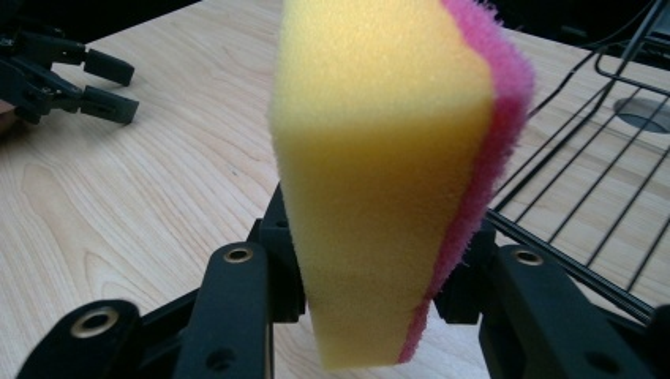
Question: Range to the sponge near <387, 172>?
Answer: 3.9 cm

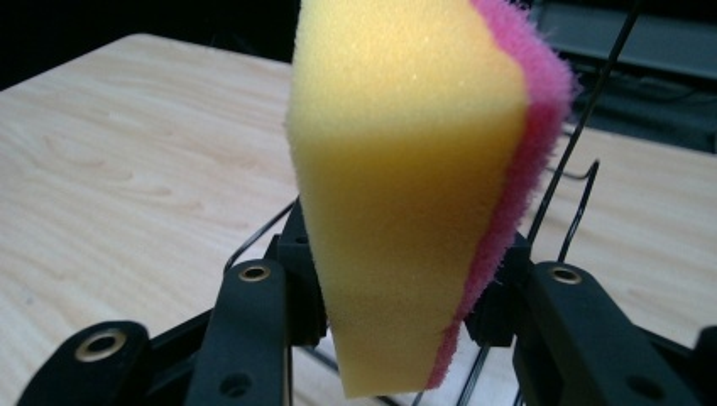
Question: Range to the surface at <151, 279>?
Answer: 24.8 cm

